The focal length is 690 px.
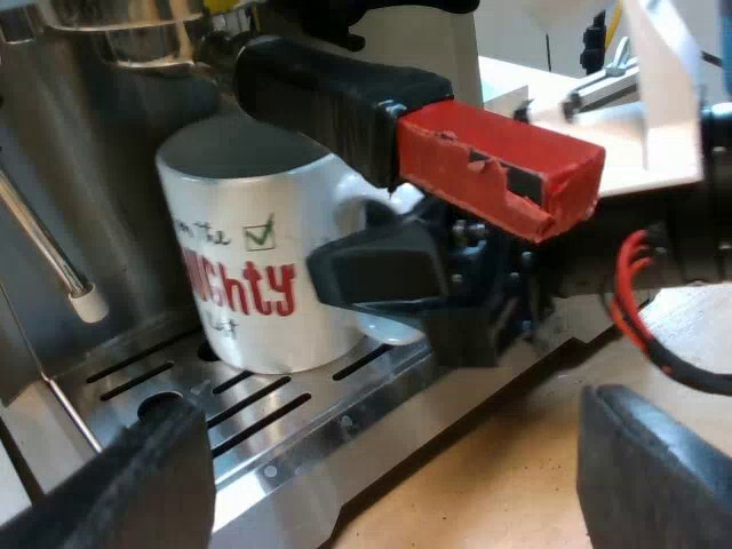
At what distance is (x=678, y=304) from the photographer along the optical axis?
412 millimetres

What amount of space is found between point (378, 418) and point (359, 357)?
0.113 ft

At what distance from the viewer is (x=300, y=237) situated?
27.3cm

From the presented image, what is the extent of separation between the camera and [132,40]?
22.5cm

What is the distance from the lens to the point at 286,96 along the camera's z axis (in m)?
0.197

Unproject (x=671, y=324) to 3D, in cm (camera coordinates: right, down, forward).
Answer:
(16.9, 1.9, 39.7)

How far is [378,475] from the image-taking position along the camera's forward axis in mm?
291

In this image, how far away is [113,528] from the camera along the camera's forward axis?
0.273 ft

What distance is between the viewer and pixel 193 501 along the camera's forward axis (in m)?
0.111

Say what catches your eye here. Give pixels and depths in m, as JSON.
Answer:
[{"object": "espresso machine", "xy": [104, 172], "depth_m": 0.295}]

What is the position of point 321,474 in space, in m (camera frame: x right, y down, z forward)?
(-0.021, 0.071, 0.269)

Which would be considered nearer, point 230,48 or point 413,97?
point 413,97

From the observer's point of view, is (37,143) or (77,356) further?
(77,356)

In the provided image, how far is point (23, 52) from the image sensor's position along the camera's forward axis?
25.7 cm

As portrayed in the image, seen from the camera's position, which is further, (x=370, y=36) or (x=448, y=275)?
(x=370, y=36)

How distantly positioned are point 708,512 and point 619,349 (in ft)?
1.051

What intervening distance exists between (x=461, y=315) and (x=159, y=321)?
17.2 centimetres

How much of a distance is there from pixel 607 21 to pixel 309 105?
1016 millimetres
